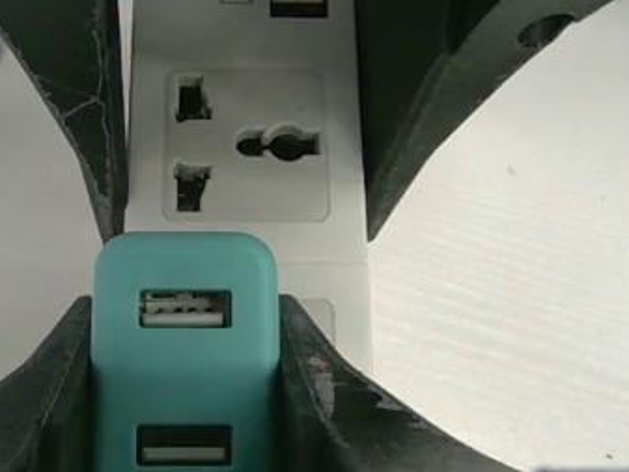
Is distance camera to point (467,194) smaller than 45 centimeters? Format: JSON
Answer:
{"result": true}
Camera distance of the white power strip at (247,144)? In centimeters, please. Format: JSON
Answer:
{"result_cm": 16.4}
